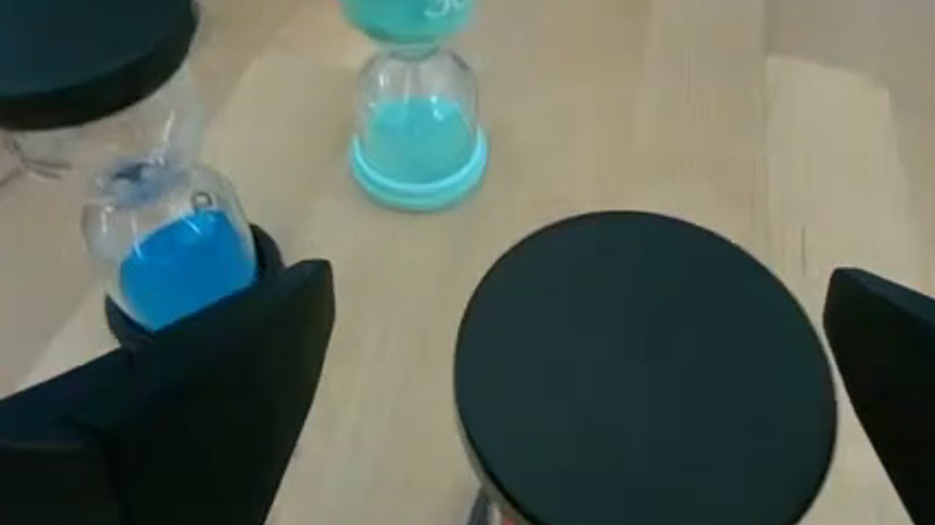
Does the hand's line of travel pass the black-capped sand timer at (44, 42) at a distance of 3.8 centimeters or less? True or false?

False.

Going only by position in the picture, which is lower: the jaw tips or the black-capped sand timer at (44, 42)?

The jaw tips.

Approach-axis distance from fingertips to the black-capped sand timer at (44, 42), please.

2.0 centimeters.

